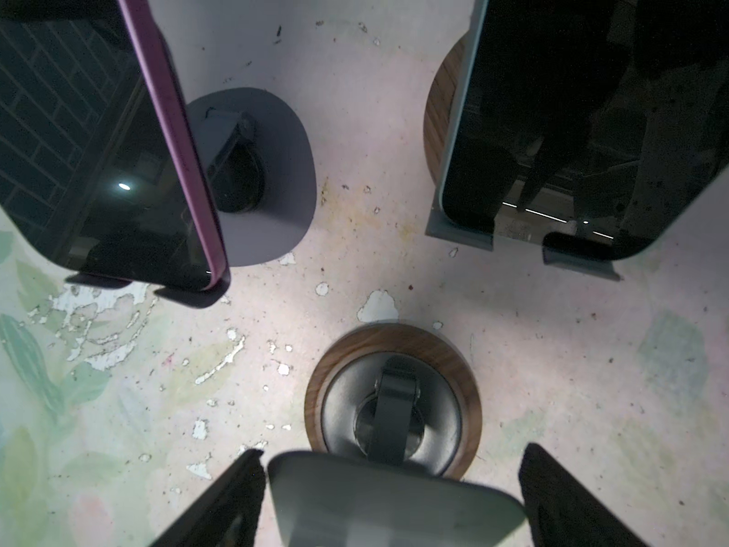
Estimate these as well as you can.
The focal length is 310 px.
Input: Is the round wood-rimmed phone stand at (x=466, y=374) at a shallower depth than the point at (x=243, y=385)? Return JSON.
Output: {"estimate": true}
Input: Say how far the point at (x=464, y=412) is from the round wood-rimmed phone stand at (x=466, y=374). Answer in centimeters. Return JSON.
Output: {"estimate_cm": 1.7}
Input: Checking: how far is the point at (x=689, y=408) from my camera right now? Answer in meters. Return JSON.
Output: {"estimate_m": 0.138}
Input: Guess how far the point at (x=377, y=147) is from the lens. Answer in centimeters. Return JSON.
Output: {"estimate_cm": 15.4}
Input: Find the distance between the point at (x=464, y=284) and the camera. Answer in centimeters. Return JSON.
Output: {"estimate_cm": 15.2}
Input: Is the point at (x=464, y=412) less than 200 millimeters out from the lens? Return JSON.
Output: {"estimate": true}
